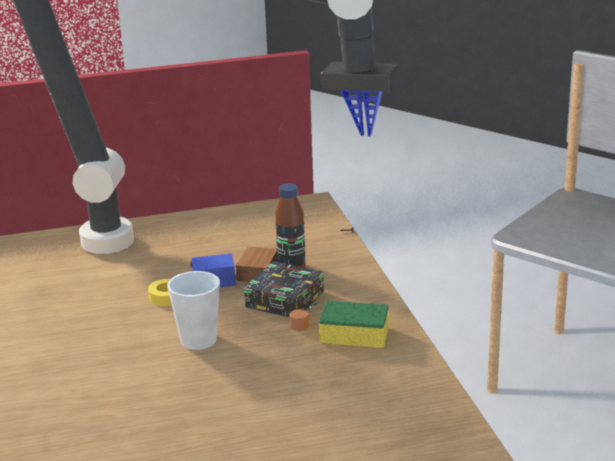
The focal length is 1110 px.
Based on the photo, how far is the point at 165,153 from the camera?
2.216 m

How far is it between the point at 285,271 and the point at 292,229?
7.5 centimetres

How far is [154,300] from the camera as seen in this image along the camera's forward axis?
177.8cm

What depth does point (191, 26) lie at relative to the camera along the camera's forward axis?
497.1cm

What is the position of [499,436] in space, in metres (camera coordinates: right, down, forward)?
(0.488, 0.525, 2.829)

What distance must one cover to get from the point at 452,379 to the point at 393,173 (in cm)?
286.0

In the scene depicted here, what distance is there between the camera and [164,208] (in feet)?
7.434

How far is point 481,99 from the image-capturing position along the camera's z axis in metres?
4.727

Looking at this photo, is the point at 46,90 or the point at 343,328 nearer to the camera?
the point at 343,328

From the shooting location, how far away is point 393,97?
5.023 m

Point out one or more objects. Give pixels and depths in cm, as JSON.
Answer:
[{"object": "cylinder", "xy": [299, 320], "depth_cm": 168.4}, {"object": "bottle", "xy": [290, 227], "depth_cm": 181.8}]

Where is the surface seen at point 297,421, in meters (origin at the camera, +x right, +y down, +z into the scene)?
(-0.013, 0.255, 1.484)

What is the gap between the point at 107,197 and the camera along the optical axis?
190.2 cm

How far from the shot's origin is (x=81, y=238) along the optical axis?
1.953 m

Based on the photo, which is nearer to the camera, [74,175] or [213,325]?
[213,325]

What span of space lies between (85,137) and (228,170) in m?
0.449

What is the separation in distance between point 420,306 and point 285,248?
5.432 feet

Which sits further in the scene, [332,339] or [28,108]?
[28,108]
